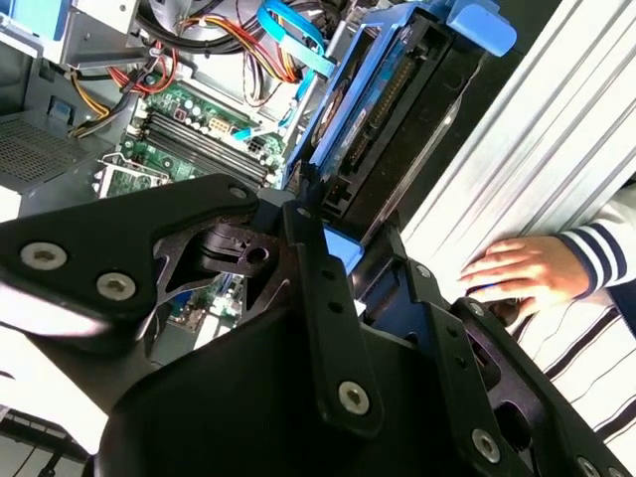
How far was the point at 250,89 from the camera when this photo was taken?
1.256 ft

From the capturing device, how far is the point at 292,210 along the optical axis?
0.115 meters

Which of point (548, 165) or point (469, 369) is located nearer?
point (469, 369)

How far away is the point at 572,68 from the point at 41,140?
519mm

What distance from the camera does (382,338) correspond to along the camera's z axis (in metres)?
0.091

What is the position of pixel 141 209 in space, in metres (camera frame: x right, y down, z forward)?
(-0.038, -0.006, 0.085)

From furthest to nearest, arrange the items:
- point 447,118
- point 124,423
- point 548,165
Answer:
point 548,165 → point 447,118 → point 124,423

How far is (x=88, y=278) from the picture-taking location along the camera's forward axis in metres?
0.065

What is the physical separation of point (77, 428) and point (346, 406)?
0.043 metres

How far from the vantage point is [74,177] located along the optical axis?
1.183 ft

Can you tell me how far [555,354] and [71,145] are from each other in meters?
0.676

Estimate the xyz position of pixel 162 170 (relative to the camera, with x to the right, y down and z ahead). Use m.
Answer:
(-0.167, -0.072, 0.425)

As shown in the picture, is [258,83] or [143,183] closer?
[258,83]

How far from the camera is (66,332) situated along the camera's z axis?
0.202 ft

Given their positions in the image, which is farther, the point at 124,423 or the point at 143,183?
the point at 143,183

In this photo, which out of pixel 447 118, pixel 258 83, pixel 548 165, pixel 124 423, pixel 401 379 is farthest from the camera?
pixel 548 165

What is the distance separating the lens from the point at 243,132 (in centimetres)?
35.9

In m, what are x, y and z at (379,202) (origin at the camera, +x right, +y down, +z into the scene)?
(0.022, -0.012, 0.139)

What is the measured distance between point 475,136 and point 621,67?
0.149 m

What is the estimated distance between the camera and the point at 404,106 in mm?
127

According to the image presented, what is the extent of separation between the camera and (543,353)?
584 millimetres

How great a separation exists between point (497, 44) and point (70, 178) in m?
0.366

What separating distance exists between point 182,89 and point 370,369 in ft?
1.268
